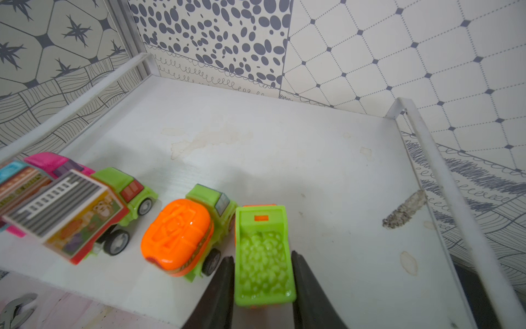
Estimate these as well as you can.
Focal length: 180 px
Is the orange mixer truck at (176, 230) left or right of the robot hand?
From what I can see, left.
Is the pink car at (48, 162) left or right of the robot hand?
From what I can see, left.
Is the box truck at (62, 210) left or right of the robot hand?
From what I can see, left.
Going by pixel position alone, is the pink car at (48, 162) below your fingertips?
No.
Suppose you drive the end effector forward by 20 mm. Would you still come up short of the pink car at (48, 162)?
Yes.
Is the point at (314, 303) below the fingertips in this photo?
Yes.
